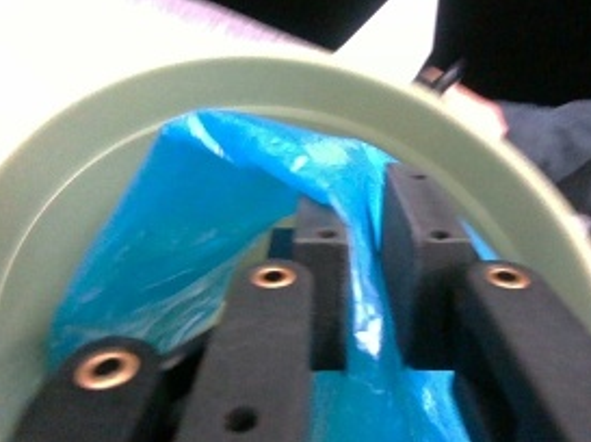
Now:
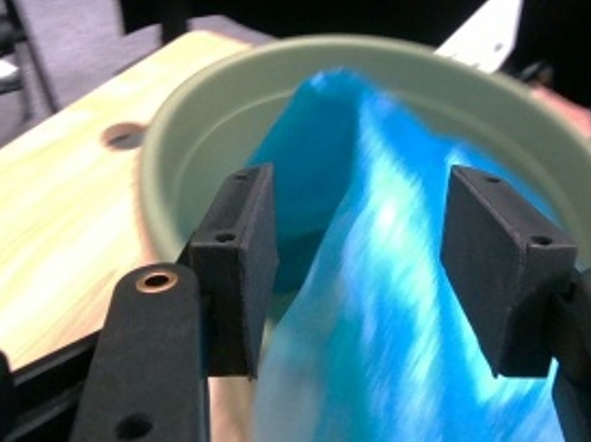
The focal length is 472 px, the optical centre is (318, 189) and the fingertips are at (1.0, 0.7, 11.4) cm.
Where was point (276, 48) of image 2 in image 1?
[142, 72]
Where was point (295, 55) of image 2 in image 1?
[166, 76]
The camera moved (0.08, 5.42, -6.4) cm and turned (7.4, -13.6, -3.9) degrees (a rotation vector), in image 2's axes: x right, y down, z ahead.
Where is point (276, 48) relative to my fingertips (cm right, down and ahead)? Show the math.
Same point in image 1: (142, 72)
Lens distortion: small
Without the rotation = (142, 72) rotated by (-7.4, 13.6, 3.9) degrees = (269, 133)
Shift in y = 133 − 48 = 85 px
Pixels from centre = 133 − 189 = -56 px
Depth = (focal length × move down − pixels from centre × move ahead) ÷ shift = (472 × 5.42 − (-56) × (-6.4)) ÷ 85 = (2558.24 − 358.4) ÷ 85 = 2199.84 ÷ 85 = 25.9 cm
Right of the camera = (x − centre x) × depth ÷ focal length = (276 − 318) × 25.9 ÷ 472 = -2.3 cm
Down from the camera = (y − centre y) × depth ÷ focal length = (48 − 189) × 25.9 ÷ 472 = -7.7 cm
Offset = (right, down, depth) − fingertips = (-2.3, -7.7, 25.9) − (1.0, 0.7, 11.4) = (-3.3, -8.4, 14.5) cm
Is that point where the fingertips would close? no
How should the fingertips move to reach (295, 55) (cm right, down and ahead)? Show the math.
Same point in image 1: (166, 76)
Lens distortion: small
Without the rotation = (166, 76) rotated by (-7.4, 13.6, 3.9) degrees = (290, 137)
Shift in y = 137 − 55 = 82 px
Pixels from centre = 137 − 189 = -52 px
Depth = (focal length × move down − pixels from centre × move ahead) ÷ shift = (472 × 5.42 − (-52) × (-6.4)) ÷ 82 = (2558.24 − 332.8) ÷ 82 = 2225.44 ÷ 82 = 27.1 cm
Right of the camera = (x − centre x) × depth ÷ focal length = (295 − 318) × 27.1 ÷ 472 = -1.3 cm
Down from the camera = (y − centre y) × depth ÷ focal length = (55 − 189) × 27.1 ÷ 472 = -7.7 cm
Offset = (right, down, depth) − fingertips = (-1.3, -7.7, 27.1) − (1.0, 0.7, 11.4) = (-2.3, -8.4, 15.7) cm
Is that point where the fingertips would close? no
